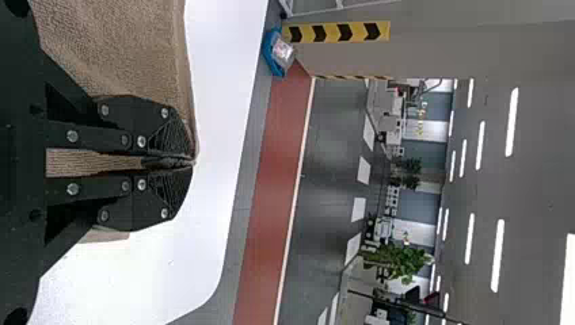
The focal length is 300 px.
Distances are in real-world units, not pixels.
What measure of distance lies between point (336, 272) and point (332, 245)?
3.047 feet

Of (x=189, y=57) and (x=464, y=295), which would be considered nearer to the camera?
(x=189, y=57)

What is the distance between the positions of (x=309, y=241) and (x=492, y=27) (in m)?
2.93

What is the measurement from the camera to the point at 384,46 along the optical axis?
2.11m

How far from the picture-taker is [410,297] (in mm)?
5778

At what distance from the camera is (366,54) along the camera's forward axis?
227.3 centimetres

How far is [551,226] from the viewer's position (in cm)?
353.1

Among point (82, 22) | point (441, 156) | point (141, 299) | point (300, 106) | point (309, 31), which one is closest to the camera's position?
point (82, 22)

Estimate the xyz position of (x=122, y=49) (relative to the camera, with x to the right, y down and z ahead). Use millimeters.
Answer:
(-141, -94, 244)

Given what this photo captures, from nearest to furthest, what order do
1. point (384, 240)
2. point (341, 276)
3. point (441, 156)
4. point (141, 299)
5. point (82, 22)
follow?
point (82, 22), point (141, 299), point (341, 276), point (384, 240), point (441, 156)

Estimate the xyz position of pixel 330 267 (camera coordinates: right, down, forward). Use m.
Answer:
(0.652, 1.813, 5.010)

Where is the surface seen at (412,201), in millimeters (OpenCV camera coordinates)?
(5686, 1875, 13799)

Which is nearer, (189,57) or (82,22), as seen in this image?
(82,22)

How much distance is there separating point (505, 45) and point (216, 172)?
2.22 m

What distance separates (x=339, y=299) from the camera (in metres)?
6.02

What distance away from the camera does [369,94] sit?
658.8 cm

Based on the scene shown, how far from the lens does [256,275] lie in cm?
249.1

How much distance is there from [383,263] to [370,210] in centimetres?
191.2

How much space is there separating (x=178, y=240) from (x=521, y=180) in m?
5.78

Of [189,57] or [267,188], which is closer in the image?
[189,57]

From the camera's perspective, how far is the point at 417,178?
1367.9 centimetres

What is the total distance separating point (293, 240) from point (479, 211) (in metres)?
5.77

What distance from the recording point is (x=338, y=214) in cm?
516.4
